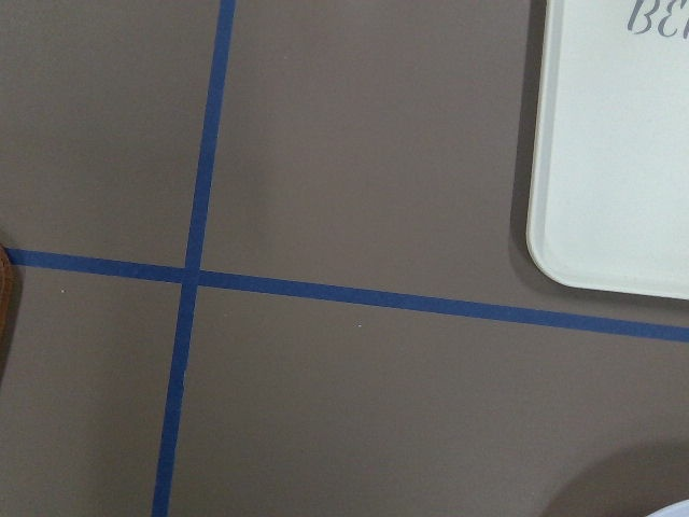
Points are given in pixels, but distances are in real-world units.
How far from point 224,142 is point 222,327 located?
0.398 feet

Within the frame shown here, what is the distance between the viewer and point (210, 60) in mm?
332

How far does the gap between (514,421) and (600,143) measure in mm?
196

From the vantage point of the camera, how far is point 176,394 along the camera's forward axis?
319 millimetres

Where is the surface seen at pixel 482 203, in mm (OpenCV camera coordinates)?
(92, -39, 336)

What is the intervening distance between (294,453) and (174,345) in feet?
0.340

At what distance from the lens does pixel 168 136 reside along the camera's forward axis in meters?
0.328

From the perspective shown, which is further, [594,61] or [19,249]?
[594,61]

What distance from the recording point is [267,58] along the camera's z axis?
334mm

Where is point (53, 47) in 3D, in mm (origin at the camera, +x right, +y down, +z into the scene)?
(-191, -140, 327)

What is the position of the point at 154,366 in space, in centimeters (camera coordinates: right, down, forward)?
(-12.2, 6.7, 32.0)

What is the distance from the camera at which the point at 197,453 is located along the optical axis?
0.318m

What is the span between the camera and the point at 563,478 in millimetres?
329

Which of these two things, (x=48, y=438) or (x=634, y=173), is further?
(x=634, y=173)

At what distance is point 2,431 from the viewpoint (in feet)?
1.024

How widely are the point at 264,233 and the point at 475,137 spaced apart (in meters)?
0.156

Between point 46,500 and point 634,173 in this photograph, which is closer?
point 46,500

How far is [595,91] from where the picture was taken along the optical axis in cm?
34.3

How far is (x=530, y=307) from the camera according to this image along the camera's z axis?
0.335 m

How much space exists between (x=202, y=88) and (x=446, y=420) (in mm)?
270

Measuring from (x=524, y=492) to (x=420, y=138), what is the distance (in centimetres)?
24.4
